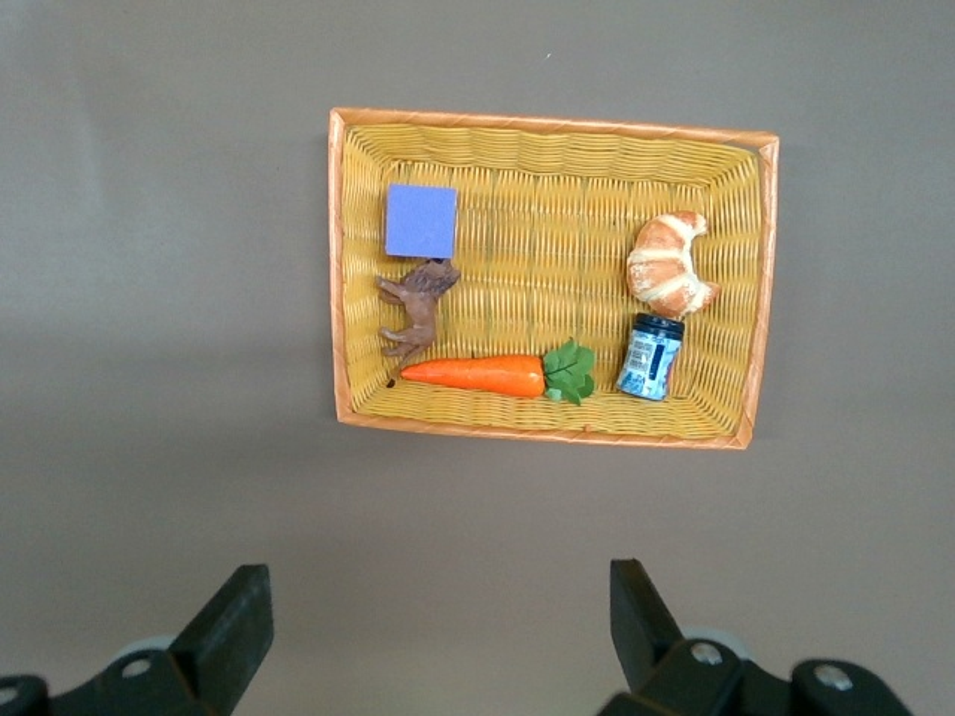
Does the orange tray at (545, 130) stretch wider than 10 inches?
yes
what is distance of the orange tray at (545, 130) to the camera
about 49.3 centimetres
